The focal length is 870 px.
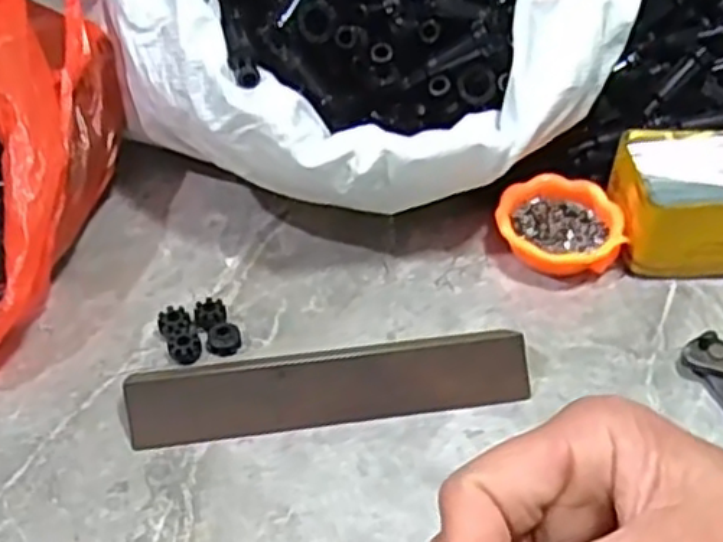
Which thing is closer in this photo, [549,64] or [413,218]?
[549,64]

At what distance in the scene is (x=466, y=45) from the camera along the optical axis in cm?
54.9

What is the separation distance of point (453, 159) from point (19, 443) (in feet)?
0.94

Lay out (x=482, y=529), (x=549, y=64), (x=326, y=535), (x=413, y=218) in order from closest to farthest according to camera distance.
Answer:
(x=482, y=529) → (x=326, y=535) → (x=549, y=64) → (x=413, y=218)

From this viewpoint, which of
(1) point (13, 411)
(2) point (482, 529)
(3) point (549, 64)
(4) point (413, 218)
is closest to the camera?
(2) point (482, 529)

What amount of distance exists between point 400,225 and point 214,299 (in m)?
0.14

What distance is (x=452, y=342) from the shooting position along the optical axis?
1.592 feet

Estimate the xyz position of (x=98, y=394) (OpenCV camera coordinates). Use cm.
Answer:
(-14.8, 7.0, 48.2)

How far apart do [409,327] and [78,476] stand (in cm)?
20.6

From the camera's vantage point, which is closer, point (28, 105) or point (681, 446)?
point (681, 446)

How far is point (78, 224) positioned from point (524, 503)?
395 millimetres

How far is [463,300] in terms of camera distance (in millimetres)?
537

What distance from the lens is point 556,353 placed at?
507 mm

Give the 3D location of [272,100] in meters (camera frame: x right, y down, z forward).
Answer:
(-0.051, -0.097, 0.490)

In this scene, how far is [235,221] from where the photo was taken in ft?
1.93

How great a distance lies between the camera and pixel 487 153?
499 millimetres

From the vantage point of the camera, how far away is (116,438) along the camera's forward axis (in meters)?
0.46

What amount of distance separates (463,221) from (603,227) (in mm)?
91

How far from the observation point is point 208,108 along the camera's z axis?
1.624 feet

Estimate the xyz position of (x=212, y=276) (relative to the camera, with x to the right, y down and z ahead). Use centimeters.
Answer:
(-9.5, 0.3, 54.9)

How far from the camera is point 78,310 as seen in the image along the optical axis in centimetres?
52.6

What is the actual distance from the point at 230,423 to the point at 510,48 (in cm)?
28.3

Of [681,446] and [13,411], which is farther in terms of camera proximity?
[13,411]
